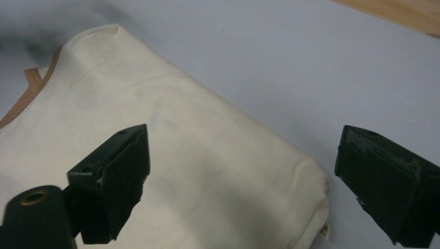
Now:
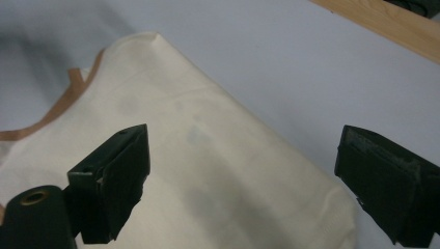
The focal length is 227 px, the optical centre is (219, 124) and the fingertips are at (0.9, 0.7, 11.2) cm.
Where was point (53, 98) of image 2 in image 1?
[11, 101]
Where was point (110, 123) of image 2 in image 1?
[68, 120]
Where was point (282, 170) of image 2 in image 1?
[249, 148]
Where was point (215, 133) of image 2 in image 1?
[177, 117]
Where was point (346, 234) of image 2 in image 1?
[317, 206]
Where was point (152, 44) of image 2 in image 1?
[113, 36]
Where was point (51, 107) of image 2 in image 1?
[8, 111]
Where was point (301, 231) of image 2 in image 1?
[271, 209]
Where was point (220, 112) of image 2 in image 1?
[182, 95]
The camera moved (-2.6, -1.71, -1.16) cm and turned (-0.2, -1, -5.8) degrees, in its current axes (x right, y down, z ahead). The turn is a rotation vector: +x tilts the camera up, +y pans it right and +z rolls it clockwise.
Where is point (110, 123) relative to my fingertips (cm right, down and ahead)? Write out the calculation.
In image 1: (68, 120)
Lens distortion: small
With the camera's turn undone = (68, 120) rotated by (0.2, 1, 5.8) degrees = (75, 104)
Parallax in x = 75 - 110 = -35 px
Pixels from centre = 75 - 219 = -144 px
Depth = (focal length * move right - pixels from centre * move ahead) / parallax = (227 * (-2.6) - (-144) * (-1.16)) / (-35) = (-590.2 - 167.04) / (-35) = -757.24 / (-35) = 21.6 cm
Right of the camera ≈ -10.5 cm
Down from the camera ≈ 0.0 cm
Offset = (right, down, depth) - fingertips = (-10.5, 0.0, 21.6) - (0.9, 0.7, 11.2) = (-11.4, -0.7, 10.4) cm
Between the fingers? no
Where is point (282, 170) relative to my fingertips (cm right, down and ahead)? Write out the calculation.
In image 1: (249, 148)
Lens distortion: small
With the camera's turn undone = (249, 148) rotated by (0.2, 1, 5.8) degrees = (250, 150)
Parallax in x = 250 - 282 = -32 px
Pixels from centre = 250 - 219 = 31 px
Depth = (focal length * move right - pixels from centre * move ahead) / parallax = (227 * (-2.6) - 31 * (-1.16)) / (-32) = (-590.2 - (-35.96)) / (-32) = -554.24 / (-32) = 17.3 cm
Right of the camera = (x - centre x) * depth / focal length = (282 - 219) * 17.3 / 227 = 4.8 cm
Down from the camera = (y - centre y) * depth / focal length = (170 - 124) * 17.3 / 227 = 3.5 cm
Offset = (right, down, depth) - fingertips = (4.8, 3.5, 17.3) - (0.9, 0.7, 11.2) = (3.9, 2.8, 6.1) cm
Between the fingers? no
